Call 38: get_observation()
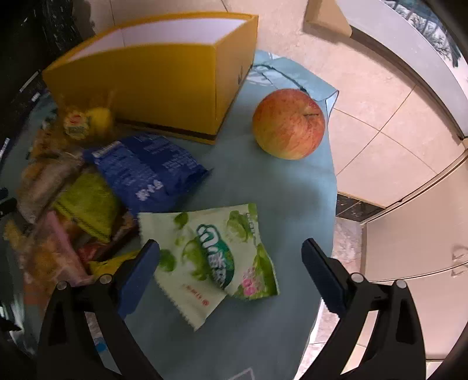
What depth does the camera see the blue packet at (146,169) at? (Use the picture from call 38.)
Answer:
14.1 centimetres.
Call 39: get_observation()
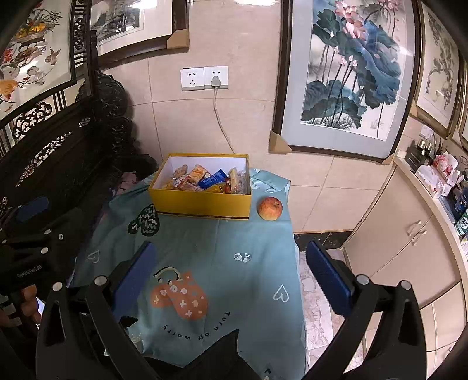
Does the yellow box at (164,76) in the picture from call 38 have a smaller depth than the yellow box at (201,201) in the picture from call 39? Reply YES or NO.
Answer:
YES.
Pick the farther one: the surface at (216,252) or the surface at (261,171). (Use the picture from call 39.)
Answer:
The surface at (261,171).
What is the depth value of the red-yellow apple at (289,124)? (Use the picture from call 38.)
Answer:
15.1 centimetres.
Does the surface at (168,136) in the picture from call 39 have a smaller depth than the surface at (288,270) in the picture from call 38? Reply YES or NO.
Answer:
NO.
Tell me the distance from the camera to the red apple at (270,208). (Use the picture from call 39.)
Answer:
55.4 centimetres.
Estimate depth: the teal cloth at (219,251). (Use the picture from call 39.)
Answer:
50.3 centimetres.
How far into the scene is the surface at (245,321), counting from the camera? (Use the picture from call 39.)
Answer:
34.8 centimetres.
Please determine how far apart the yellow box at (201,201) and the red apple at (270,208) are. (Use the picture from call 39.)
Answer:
21.1 centimetres.
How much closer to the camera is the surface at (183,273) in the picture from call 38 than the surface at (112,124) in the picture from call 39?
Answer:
44.3 centimetres.
